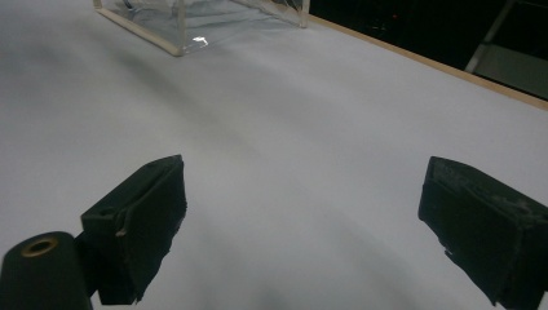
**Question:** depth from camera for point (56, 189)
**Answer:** Estimated at 17.2 centimeters.

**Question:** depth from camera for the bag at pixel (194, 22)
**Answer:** Estimated at 42.2 centimeters.

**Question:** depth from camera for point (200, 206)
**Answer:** Estimated at 17.3 centimeters.

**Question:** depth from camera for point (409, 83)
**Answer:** Estimated at 34.0 centimeters.

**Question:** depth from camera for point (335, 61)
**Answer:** Estimated at 36.9 centimeters.

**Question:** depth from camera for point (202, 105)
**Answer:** Estimated at 25.6 centimeters.

